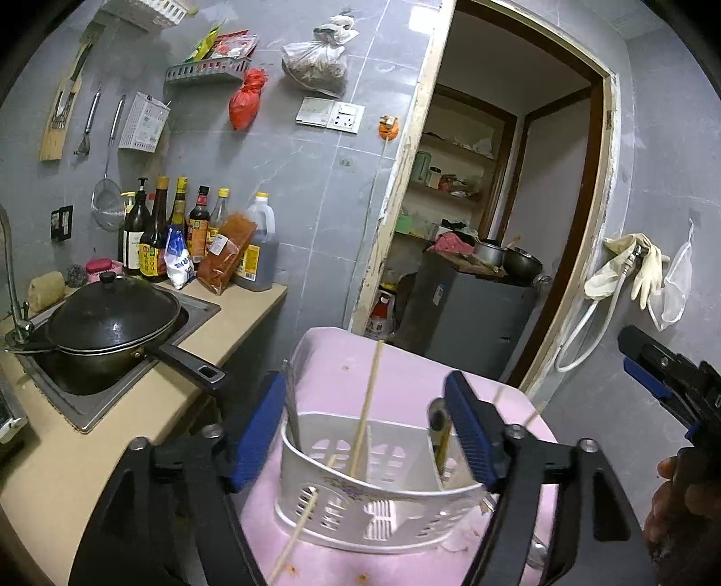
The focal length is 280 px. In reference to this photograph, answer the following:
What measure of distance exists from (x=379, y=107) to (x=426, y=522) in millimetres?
832

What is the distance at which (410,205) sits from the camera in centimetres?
196.7

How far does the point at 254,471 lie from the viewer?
2.79 inches

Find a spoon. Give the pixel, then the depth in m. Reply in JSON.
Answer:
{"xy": [436, 415], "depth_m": 0.218}

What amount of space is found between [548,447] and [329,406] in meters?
0.348

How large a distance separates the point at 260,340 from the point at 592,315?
1180mm

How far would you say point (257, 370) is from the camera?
892mm

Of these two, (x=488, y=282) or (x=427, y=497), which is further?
(x=488, y=282)

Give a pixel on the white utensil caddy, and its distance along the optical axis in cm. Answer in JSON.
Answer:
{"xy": [370, 501], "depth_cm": 15.8}

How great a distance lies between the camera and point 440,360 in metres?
1.271

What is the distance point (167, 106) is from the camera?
0.529 metres

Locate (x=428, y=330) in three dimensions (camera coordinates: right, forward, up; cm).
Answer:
(31.4, 129.0, -12.4)

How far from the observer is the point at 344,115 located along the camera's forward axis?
610 millimetres

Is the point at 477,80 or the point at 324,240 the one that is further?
the point at 477,80

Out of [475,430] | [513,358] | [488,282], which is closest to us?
[475,430]

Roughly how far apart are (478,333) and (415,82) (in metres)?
1.074

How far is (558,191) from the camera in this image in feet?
3.622

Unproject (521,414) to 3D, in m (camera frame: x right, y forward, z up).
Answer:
(0.322, 0.460, -0.224)

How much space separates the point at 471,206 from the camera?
76.52 inches
